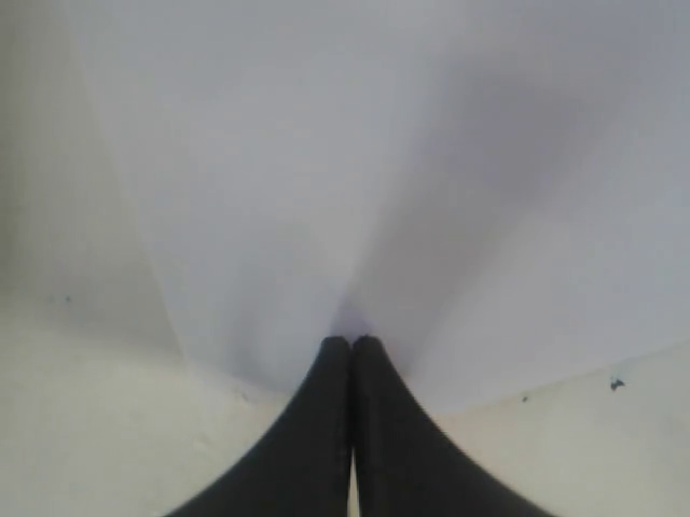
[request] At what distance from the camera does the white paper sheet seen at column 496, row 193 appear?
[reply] approximately 12 cm
